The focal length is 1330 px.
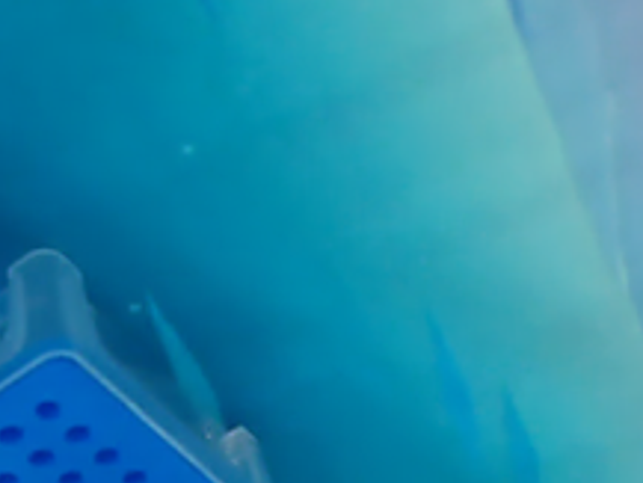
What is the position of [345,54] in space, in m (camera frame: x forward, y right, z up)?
(0.258, 0.004, 0.035)

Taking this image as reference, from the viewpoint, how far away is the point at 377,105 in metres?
0.27

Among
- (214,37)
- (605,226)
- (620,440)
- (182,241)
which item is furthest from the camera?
(620,440)

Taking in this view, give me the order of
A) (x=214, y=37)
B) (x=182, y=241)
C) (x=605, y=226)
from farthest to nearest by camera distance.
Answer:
(x=605, y=226) > (x=182, y=241) > (x=214, y=37)

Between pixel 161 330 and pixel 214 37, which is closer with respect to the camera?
pixel 214 37

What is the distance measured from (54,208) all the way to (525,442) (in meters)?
0.14

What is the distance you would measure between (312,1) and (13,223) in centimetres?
7.2

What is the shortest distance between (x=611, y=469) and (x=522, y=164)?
4.11 inches

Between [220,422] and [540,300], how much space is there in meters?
0.08

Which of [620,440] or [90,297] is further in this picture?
[620,440]

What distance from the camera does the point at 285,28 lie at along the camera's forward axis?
252 millimetres

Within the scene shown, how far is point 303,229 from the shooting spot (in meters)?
0.28

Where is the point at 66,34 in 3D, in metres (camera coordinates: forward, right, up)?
(0.242, -0.046, 0.037)

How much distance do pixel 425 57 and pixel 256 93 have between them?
0.108 feet

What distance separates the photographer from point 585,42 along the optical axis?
0.27 m

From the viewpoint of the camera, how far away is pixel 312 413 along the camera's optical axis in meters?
0.31

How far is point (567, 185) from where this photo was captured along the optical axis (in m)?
0.29

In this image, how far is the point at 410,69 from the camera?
264 mm

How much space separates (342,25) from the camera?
10.02 inches

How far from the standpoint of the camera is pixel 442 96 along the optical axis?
0.27 metres

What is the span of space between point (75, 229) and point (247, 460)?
73 mm

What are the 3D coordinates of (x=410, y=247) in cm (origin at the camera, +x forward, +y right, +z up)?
(28.9, 1.9, -0.1)

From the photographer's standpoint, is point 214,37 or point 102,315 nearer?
point 214,37
